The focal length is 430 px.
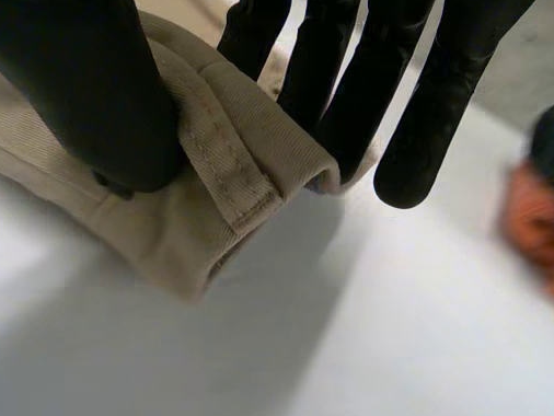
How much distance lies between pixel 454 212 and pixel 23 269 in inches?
10.57

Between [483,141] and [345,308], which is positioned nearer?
[345,308]

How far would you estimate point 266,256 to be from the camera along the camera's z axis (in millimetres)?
188

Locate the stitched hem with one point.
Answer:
(231,162)

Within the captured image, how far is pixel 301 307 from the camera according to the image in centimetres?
17.6

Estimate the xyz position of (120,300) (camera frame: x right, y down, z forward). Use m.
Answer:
(-0.051, 0.030, 0.142)

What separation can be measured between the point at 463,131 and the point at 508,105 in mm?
179

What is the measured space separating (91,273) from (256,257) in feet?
0.220

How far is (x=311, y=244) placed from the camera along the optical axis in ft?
0.680

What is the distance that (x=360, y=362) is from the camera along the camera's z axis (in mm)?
170

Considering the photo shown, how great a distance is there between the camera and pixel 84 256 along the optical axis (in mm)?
148

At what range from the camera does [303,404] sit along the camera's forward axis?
14.6 centimetres

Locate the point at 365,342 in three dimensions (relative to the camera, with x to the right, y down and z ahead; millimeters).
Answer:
(36, 55, 179)

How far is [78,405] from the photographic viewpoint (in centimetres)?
11.5

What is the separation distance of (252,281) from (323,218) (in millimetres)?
68

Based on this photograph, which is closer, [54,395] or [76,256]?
[54,395]

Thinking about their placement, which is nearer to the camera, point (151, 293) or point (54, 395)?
point (54, 395)

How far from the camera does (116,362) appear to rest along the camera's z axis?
0.127 meters
